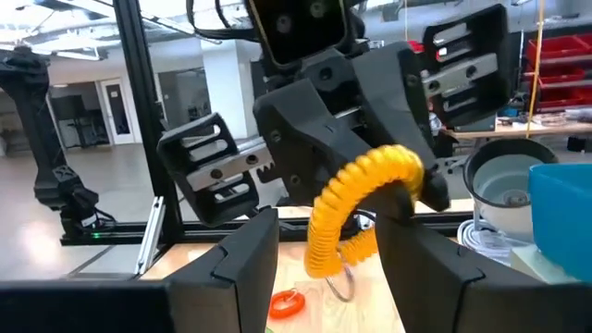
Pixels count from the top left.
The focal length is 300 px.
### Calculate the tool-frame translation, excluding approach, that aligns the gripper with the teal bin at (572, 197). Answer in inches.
right 7.0 inches, down 1.4 inches

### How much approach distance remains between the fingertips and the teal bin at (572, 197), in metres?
0.088 metres

